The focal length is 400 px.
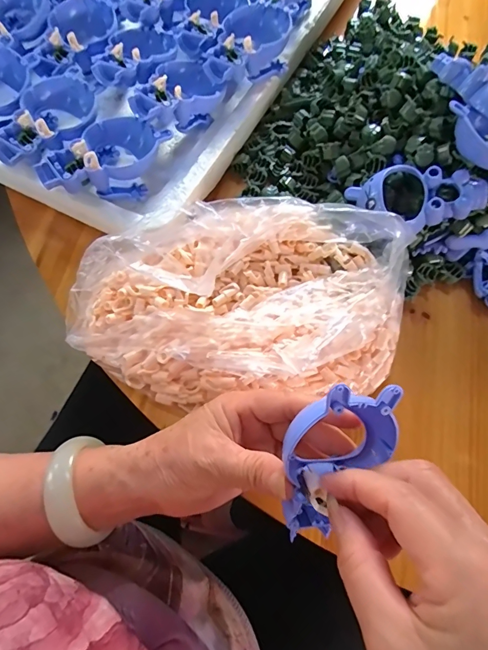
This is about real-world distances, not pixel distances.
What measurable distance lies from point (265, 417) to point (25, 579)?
6.10 inches

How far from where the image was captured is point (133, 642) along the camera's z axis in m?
0.224

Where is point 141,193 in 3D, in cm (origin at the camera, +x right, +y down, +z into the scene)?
(-8.4, -10.8, 32.4)

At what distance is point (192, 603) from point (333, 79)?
1.611 feet

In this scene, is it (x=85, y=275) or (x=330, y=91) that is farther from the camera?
(x=330, y=91)

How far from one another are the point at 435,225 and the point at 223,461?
0.253 m

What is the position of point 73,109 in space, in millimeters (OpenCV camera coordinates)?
(-150, -190, 350)

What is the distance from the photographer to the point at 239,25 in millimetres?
363

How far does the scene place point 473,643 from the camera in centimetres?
12.6

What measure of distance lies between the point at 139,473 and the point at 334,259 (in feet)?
0.721

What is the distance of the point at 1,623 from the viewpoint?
188mm

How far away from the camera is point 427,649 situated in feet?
0.438

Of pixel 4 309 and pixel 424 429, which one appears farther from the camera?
pixel 4 309

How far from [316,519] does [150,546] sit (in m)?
0.224

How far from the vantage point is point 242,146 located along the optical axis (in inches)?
14.89

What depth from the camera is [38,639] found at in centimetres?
19.1

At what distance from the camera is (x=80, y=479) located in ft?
0.813

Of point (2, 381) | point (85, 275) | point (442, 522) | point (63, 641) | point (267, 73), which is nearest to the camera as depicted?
point (442, 522)

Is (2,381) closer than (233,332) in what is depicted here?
No

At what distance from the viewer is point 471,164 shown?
0.315 m

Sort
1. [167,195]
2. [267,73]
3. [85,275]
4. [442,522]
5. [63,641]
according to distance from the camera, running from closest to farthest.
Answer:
[442,522] → [63,641] → [85,275] → [167,195] → [267,73]

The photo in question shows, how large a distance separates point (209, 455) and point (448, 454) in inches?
7.55

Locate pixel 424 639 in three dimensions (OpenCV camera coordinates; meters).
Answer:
(0.062, 0.107, 0.135)
